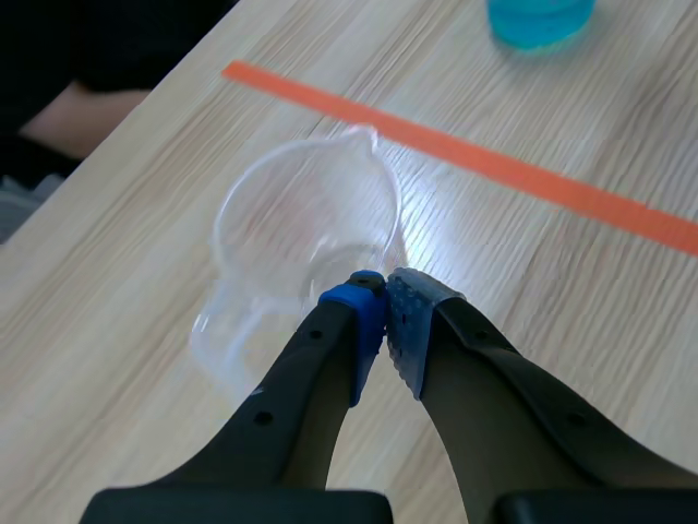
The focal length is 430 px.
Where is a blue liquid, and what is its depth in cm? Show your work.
Pixel: (527, 24)
Edges: (491, 24), (584, 24)
Apparent size = 584 - 491 = 93 px
Physical size ≈ 6.4 cm
Distance = focal length × physical size / apparent size = 430 × 6.4 / 93 = 29.6 cm
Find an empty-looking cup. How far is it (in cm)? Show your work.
Pixel: (309, 217)
Edges: (193, 330), (383, 162)
Apparent size = √((383 - 193)² + (330 - 162)²) = 254 px
Physical size ≈ 17.8 cm
Distance = focal length × physical size / apparent size = 430 × 17.8 / 254 = 30.1 cm
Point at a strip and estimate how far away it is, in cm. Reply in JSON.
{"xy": [592, 202], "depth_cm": 25.9}
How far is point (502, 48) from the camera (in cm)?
33.2
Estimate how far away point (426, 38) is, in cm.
35.9
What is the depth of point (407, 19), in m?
0.376
